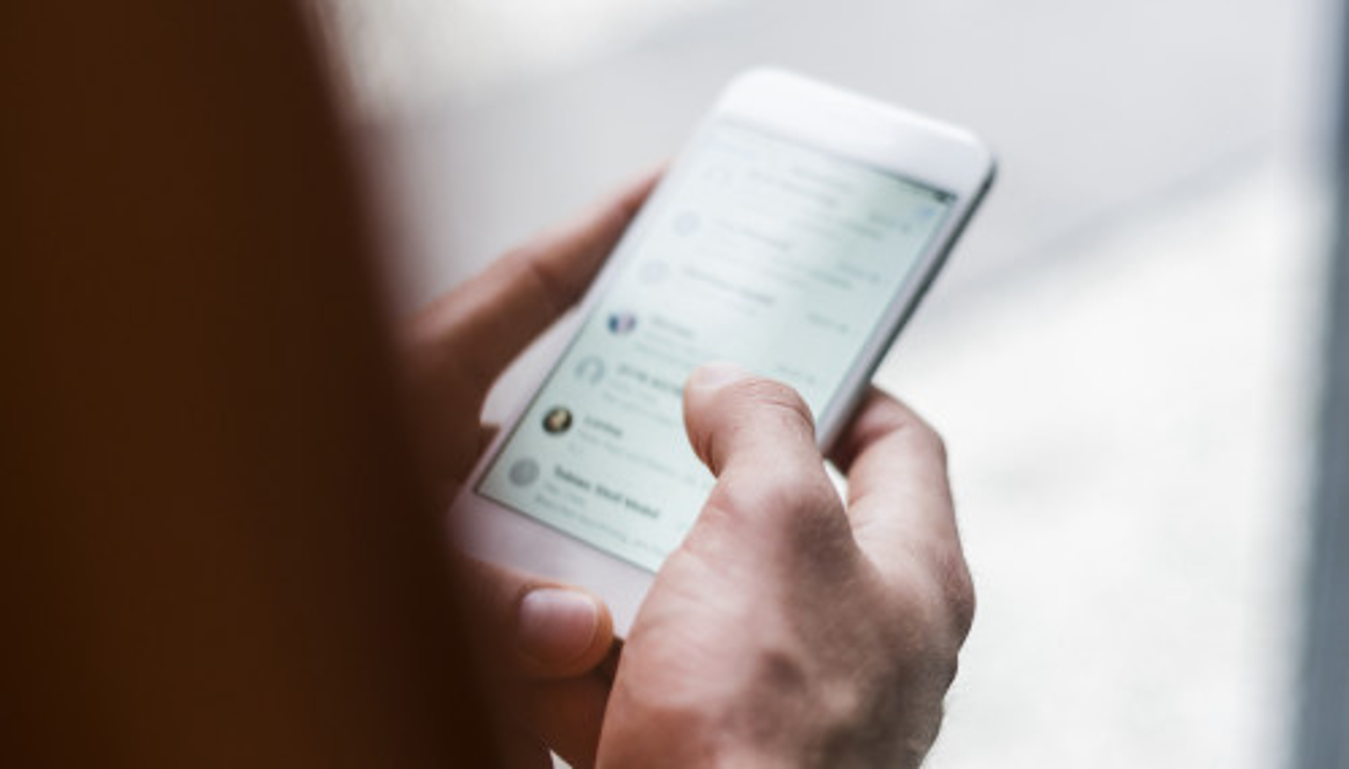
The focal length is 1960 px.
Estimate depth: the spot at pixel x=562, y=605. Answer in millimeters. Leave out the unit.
419
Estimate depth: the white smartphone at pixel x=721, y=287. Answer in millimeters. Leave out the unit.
467
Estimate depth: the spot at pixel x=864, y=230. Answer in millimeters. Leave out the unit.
460
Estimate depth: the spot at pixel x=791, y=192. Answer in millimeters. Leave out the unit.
470
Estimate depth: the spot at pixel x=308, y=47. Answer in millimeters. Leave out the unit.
258
